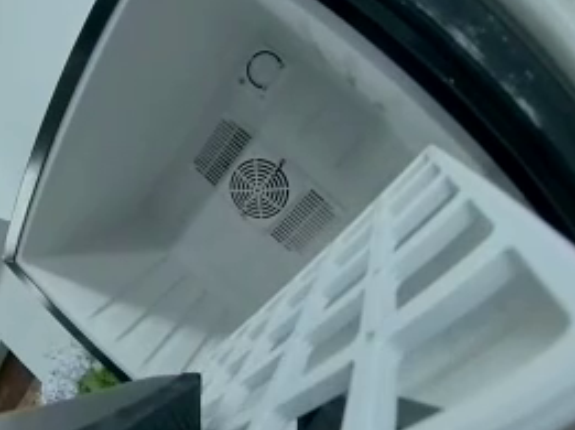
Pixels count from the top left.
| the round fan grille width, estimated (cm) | 7.8 |
